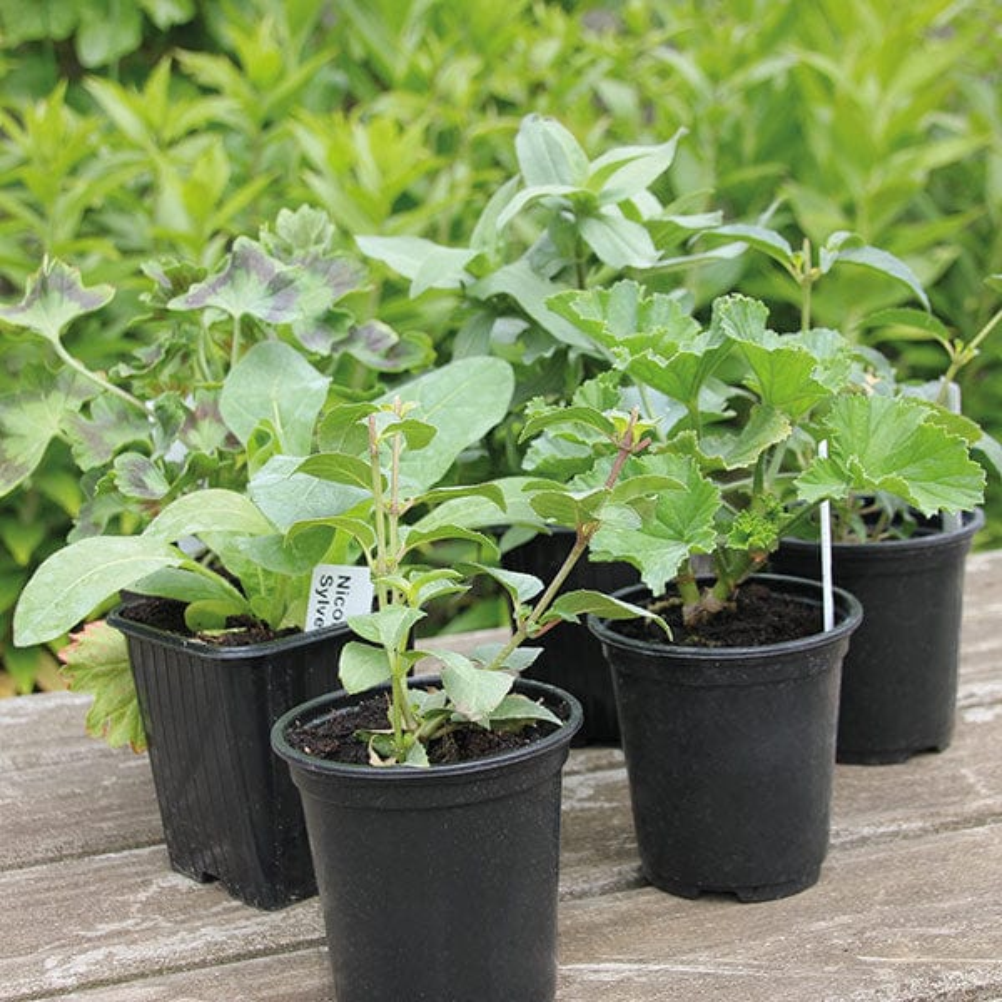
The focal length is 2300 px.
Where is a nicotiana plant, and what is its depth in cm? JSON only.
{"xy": [244, 520], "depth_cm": 73.9}
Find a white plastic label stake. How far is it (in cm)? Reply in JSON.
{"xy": [827, 555], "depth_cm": 77.7}
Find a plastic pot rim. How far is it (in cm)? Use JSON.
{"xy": [435, 769], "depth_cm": 65.9}
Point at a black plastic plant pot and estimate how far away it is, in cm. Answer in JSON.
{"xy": [730, 752], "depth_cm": 74.9}
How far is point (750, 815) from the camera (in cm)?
75.3
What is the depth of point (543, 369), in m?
0.897
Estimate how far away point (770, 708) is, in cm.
74.6
